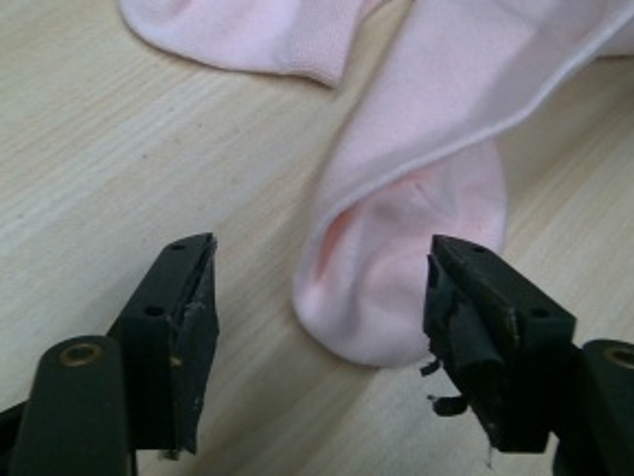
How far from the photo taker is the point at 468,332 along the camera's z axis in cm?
8.1

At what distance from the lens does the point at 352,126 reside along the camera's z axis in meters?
0.136

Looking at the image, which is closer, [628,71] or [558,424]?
[558,424]

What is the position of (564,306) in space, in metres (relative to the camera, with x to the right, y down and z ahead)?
(0.068, 0.019, 0.137)

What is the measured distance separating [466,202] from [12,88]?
0.415 ft

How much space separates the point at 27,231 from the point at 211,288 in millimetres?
55

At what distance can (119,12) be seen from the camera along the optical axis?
0.449 ft

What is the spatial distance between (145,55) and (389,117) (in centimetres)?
7.2

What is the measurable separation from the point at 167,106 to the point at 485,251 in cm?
9.2

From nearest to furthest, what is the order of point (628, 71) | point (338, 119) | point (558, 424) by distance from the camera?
point (558, 424)
point (338, 119)
point (628, 71)

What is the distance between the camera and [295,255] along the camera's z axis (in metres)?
0.125

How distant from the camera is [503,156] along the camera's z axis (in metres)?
0.148

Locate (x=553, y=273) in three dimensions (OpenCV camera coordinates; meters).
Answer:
(0.067, 0.010, 0.139)

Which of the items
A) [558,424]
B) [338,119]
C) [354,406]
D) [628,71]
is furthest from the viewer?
[628,71]

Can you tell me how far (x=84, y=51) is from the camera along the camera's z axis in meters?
0.130

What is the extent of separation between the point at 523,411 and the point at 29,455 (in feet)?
0.216

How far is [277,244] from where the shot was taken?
0.410ft

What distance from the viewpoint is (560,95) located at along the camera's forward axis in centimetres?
16.1

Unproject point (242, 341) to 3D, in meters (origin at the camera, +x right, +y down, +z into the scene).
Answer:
(-0.018, 0.025, 0.115)

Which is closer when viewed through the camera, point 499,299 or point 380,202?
point 499,299

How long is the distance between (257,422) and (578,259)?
10.1cm

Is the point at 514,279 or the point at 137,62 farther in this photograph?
the point at 137,62

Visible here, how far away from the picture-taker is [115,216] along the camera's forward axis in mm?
118
